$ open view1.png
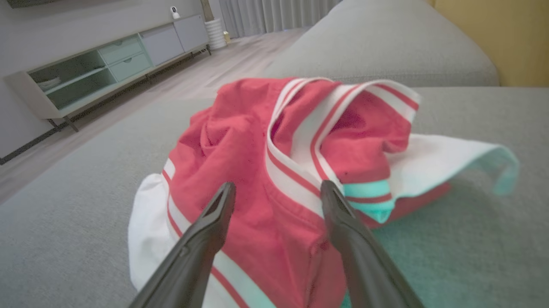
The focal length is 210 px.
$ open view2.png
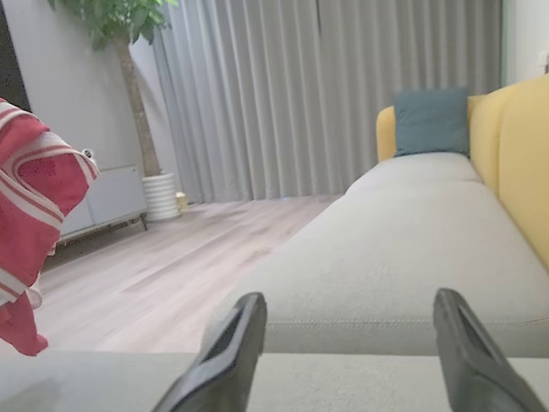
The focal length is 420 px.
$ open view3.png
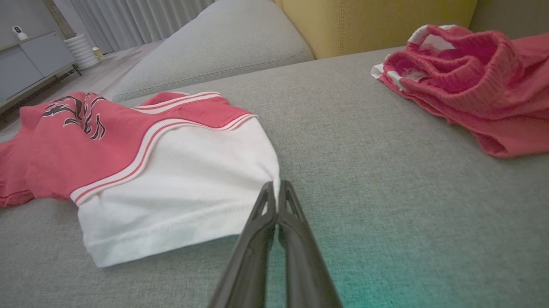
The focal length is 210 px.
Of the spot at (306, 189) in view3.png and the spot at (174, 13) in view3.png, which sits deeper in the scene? the spot at (174, 13) in view3.png
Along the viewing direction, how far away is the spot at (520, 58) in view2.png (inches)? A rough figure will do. 97in
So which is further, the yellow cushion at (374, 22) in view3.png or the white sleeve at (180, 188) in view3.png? the yellow cushion
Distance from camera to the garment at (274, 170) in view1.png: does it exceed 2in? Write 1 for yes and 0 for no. 1
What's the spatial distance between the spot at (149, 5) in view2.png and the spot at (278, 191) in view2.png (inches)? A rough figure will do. 67in
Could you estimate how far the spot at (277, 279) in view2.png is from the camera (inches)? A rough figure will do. 28in
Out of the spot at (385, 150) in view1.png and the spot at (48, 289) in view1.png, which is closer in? the spot at (385, 150) in view1.png
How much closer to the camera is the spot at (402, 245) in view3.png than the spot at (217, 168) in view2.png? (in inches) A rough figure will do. 162in
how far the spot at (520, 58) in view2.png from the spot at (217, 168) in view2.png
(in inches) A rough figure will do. 108in
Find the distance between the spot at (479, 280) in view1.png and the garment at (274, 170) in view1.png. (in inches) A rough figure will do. 5in
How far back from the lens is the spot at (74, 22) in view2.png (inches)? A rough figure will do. 134in
